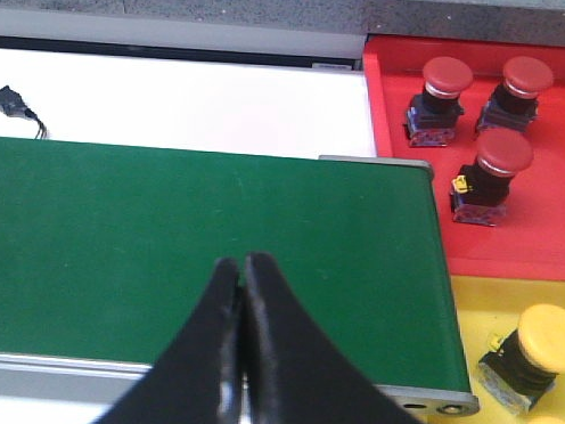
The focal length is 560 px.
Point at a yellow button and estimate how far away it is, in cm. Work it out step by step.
Pixel: (556, 342)
Edge pixels: (555, 306), (555, 372)
Span in the image = 372 - 306 = 66 px
Physical span ~ 3.6 cm
Distance from the camera = focal length * physical span / span in the image = 560 * 3.6 / 66 = 30.5 cm
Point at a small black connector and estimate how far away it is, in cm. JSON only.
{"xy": [5, 99], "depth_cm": 49.6}
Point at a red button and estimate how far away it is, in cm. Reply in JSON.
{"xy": [504, 148], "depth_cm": 39.1}
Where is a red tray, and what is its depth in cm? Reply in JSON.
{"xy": [551, 234], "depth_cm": 43.4}
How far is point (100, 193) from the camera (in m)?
0.36
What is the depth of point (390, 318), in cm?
31.7
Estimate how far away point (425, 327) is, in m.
0.31
